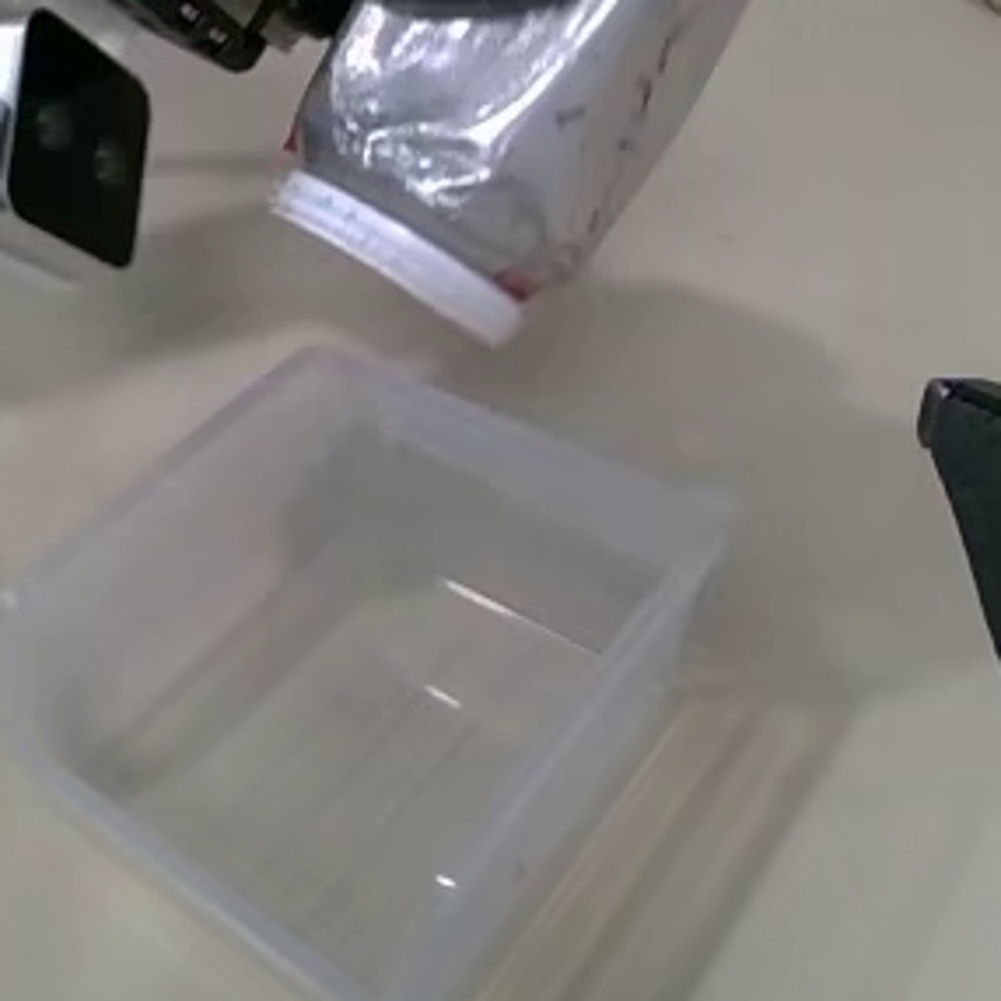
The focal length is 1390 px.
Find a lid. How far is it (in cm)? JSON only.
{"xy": [334, 215], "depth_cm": 22.2}
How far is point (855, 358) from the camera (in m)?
0.36
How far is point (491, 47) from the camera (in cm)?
21.7
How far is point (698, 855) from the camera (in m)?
0.25
